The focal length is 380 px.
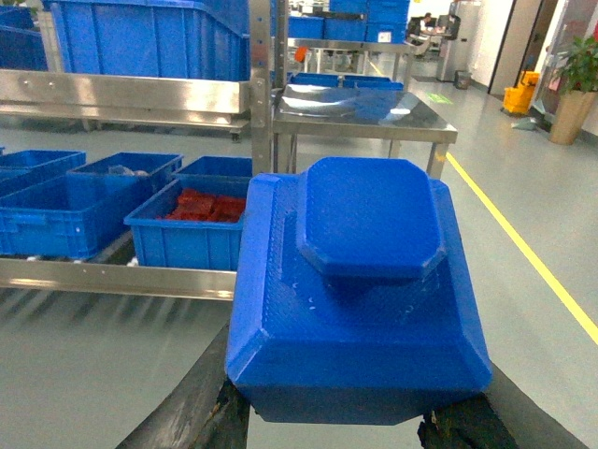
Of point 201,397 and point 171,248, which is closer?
point 201,397

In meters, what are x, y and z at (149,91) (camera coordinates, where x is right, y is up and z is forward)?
(-0.368, 0.330, 0.871)

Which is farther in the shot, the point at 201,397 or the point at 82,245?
the point at 82,245

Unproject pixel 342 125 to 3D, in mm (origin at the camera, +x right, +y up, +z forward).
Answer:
(100, 317, 1110)

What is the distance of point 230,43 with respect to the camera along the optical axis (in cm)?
110.7

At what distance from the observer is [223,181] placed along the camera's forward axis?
153.2 centimetres

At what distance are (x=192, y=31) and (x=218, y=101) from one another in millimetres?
156

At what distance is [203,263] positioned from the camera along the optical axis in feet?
3.863

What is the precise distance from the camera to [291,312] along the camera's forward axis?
0.212ft

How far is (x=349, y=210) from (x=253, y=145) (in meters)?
1.052

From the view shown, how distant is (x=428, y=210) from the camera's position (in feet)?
0.209

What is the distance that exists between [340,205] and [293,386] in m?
0.033

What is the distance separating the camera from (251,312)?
0.216 ft

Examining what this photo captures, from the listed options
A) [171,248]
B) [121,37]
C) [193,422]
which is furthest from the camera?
[171,248]

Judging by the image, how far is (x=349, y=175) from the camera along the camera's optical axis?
0.226 feet

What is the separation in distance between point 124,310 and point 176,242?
578mm

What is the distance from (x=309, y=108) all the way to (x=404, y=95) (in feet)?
1.673

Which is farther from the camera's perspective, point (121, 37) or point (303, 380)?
point (121, 37)

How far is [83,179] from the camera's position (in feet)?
5.006

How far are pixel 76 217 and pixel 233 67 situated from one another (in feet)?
2.175

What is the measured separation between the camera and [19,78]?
86.3 centimetres

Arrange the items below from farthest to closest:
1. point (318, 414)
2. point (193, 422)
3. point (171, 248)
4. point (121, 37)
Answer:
point (171, 248) > point (121, 37) > point (318, 414) > point (193, 422)

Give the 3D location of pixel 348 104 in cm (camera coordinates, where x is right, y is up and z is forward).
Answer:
(14.3, 46.7, 136.0)
